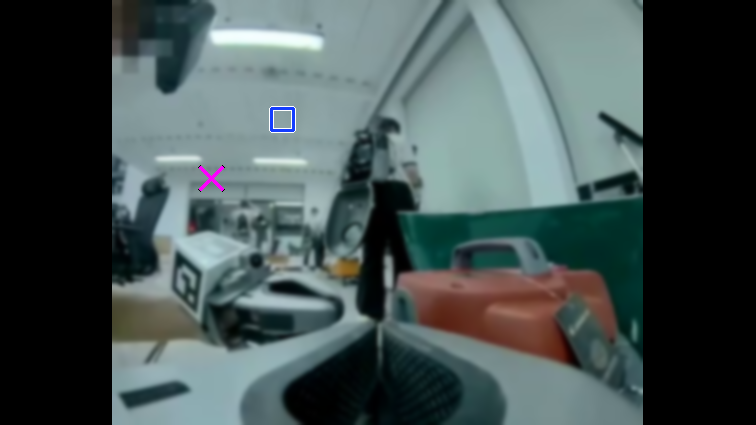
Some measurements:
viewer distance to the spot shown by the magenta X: 4.69 metres.
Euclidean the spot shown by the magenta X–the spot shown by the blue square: 2.87 metres.
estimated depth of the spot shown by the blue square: 3.62 metres.
